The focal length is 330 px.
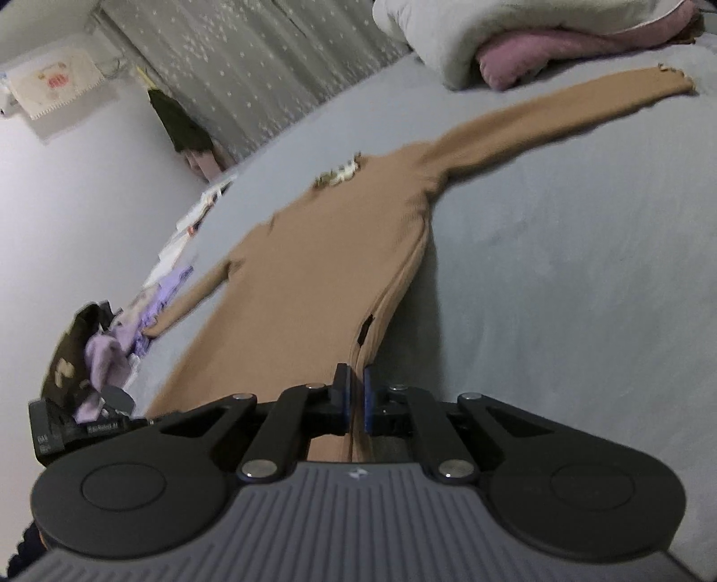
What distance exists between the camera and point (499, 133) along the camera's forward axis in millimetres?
342

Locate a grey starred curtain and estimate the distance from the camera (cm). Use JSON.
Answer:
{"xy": [251, 67], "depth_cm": 202.3}

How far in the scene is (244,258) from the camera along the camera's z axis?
0.535 meters

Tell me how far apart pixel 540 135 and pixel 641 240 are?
0.594 ft

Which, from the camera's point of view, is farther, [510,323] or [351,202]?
[351,202]

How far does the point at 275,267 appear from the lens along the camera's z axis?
44.1 cm

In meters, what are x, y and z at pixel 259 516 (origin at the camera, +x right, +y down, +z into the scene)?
(-0.016, 0.036, 0.043)

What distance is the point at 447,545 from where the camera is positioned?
0.037m

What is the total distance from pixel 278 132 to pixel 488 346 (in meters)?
2.689

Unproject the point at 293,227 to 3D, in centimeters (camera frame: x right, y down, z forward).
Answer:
(-10.4, -10.2, 50.1)

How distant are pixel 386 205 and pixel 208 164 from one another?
251.1 centimetres

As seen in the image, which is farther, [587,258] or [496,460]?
[587,258]

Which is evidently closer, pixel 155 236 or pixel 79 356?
pixel 79 356

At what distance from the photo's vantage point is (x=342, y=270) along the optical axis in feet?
1.124

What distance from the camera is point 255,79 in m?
2.095

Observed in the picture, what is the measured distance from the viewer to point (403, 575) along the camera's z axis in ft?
0.106

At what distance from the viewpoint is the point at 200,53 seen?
6.238 ft

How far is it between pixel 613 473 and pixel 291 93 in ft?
8.891
